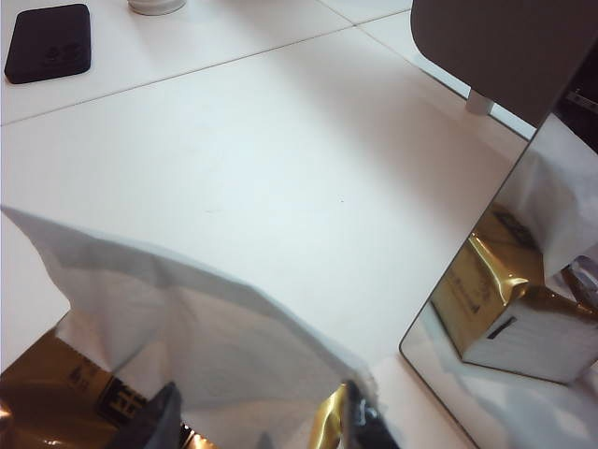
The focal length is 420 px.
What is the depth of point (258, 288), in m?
0.266
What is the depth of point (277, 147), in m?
0.362
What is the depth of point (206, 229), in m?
0.301
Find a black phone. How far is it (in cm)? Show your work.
Position in the image: (46, 42)
Edge pixels: (10, 49), (90, 38)
Size in pixels = sqrt((90 - 10)^2 + (49 - 38)^2) = 81 px
Real size ≈ 8.3 cm
Distance = focal length * real size / size in pixels = 420 * 8.3 / 81 = 43.0 cm
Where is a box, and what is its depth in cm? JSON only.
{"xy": [38, 393], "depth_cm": 16.5}
